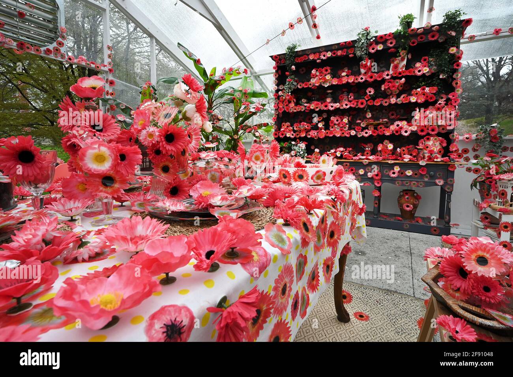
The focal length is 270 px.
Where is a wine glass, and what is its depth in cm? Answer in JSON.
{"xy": [42, 179], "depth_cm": 85.3}
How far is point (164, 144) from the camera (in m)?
0.899
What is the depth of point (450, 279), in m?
1.090
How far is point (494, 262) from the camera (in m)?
1.001
